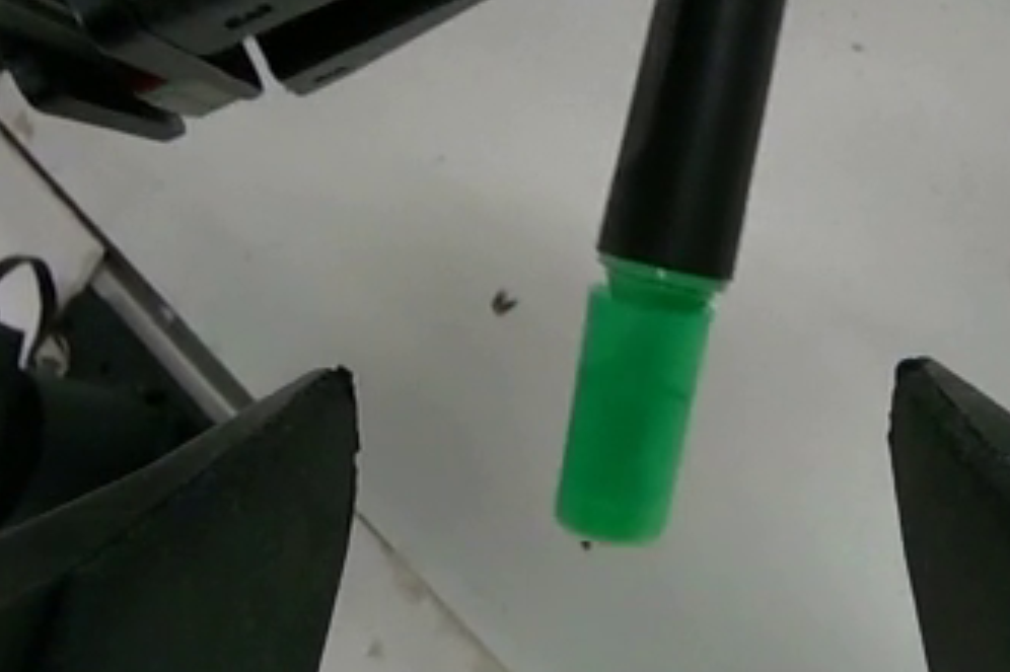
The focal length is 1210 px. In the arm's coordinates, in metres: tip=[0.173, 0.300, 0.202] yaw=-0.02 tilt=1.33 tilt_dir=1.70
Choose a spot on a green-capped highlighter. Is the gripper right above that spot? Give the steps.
Green-capped highlighter: pixel (670, 238)
Going straight down, the gripper lands at: (628, 390)
Offset right in the picture ≈ 0.011 m
Offset up in the picture ≈ 0.016 m
Picture right, in the arm's axes = (cos(yaw), sin(yaw)) = (cos(-0.02), sin(-0.02)) = (1.000, -0.020)
Picture up, in the arm's axes = (-sin(yaw), cos(yaw)) = (0.020, 1.000)
Move = offset right × picture right + offset up × picture up = 0.011 × (1.000, -0.020) + 0.016 × (0.020, 1.000) = (0.011, 0.016) m
Target = tip + move = (0.173, 0.300) + (0.011, 0.016) = (0.184, 0.316) m
Length of the move = √(0.011² + 0.016²) = 0.019 m
Lined up (within 0.02 m)? 0.019 < 0.02, so yes
